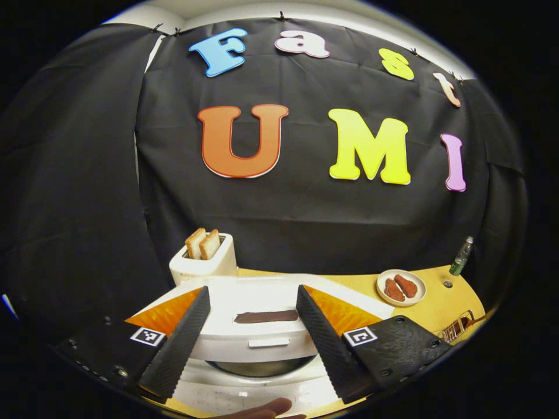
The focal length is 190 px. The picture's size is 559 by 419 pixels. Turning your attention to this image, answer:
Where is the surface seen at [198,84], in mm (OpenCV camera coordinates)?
(-282, -540, 494)

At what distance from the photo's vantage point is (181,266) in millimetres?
341

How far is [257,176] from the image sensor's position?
0.580 meters

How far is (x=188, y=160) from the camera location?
0.557m

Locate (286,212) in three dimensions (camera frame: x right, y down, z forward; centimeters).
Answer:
(2.4, 1.2, 60.8)

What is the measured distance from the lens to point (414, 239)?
2.062ft

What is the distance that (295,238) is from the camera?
0.629 meters

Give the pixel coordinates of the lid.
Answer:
[261,337]

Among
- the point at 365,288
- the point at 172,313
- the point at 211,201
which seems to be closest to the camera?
the point at 172,313

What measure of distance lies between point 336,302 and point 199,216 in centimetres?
58.1

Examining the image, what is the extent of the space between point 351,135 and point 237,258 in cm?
63.8

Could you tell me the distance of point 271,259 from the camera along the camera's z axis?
64.5cm

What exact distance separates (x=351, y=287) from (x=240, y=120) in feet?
2.326

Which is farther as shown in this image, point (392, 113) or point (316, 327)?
point (392, 113)

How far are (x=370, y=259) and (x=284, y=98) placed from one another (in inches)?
29.54

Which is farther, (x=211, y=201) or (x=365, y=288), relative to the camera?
(x=211, y=201)

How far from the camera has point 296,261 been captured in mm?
652

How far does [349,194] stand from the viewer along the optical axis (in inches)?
23.75
